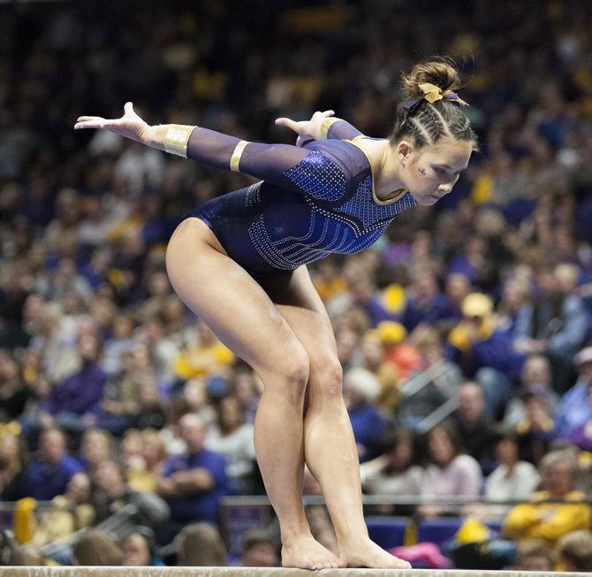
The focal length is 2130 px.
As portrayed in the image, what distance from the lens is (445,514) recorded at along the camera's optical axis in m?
11.5

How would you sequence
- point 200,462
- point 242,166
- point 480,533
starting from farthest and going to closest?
point 200,462, point 480,533, point 242,166

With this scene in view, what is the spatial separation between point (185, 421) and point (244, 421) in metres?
1.11

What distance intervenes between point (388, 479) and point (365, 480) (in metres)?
0.19

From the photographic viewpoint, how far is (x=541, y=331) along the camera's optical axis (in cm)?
1559

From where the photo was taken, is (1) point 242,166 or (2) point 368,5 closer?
(1) point 242,166

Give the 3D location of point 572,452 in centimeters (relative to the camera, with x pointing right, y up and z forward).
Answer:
(148, -88, 1145)

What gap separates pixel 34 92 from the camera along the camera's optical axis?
1064 inches

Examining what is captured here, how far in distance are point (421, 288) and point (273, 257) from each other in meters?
9.76

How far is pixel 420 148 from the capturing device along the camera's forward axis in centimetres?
658

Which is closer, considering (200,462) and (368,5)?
(200,462)

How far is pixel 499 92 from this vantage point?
71.4 ft

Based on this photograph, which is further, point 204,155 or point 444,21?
point 444,21

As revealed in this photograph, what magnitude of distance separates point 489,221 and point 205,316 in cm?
1123

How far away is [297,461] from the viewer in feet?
21.9

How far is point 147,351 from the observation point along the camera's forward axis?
58.2ft

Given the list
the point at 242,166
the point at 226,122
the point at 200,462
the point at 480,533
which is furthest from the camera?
the point at 226,122

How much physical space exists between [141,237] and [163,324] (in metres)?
3.25

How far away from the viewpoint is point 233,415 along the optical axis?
46.3 feet

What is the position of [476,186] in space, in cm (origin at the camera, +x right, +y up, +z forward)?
(169, 95, 1992)

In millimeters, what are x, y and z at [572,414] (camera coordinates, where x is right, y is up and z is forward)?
(1708, -779, 13195)

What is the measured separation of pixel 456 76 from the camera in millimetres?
6887

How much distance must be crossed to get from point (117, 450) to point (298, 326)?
842 cm
